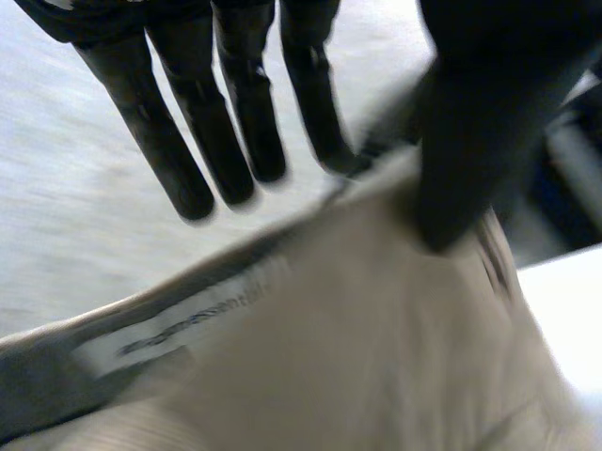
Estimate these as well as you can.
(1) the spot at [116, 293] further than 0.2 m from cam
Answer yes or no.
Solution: Yes
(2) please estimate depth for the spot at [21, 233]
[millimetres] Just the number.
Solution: 546
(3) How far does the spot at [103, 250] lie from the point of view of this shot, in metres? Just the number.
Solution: 0.60
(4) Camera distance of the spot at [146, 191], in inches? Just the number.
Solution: 27
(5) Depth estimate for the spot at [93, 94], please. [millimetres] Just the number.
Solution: 697
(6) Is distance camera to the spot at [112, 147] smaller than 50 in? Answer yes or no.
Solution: Yes
